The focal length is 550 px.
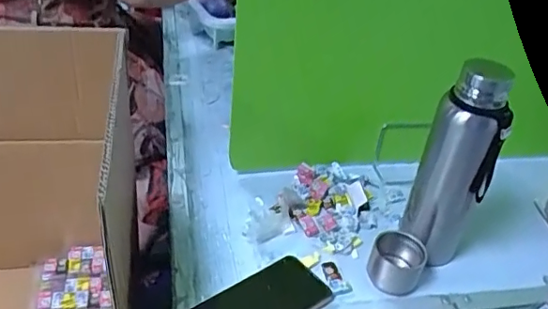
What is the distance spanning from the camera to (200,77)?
1008 millimetres

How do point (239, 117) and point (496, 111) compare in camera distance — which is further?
point (239, 117)

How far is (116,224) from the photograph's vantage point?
0.740m

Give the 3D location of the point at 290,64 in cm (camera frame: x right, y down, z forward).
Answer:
(2.9, -16.1, 97.7)

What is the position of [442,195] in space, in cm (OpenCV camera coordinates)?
(20.4, 5.0, 65.9)

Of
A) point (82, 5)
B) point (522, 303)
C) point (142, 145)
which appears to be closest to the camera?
point (522, 303)

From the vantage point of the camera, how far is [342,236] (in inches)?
28.18

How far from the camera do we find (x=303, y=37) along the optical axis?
0.930 metres

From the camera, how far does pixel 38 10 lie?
3.120ft

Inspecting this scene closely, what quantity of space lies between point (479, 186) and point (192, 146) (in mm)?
437

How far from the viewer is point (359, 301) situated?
64.2 cm

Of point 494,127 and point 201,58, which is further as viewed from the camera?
point 201,58

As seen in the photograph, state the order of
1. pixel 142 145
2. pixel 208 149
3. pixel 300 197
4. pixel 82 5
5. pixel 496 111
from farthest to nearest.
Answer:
pixel 142 145
pixel 82 5
pixel 208 149
pixel 300 197
pixel 496 111

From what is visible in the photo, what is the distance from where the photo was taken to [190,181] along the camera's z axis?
2.581ft

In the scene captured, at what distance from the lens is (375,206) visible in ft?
2.529

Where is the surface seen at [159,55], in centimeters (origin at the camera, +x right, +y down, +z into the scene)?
(-24.8, -21.5, 119.7)

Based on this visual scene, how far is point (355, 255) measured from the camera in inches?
27.39

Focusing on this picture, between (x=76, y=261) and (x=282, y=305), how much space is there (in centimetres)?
36.4

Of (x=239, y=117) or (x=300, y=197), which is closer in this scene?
(x=300, y=197)

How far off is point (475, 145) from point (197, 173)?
0.397 m

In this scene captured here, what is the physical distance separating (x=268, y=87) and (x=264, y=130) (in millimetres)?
131

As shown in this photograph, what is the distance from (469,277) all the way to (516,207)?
0.589 ft

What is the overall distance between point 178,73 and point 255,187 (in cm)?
36.5
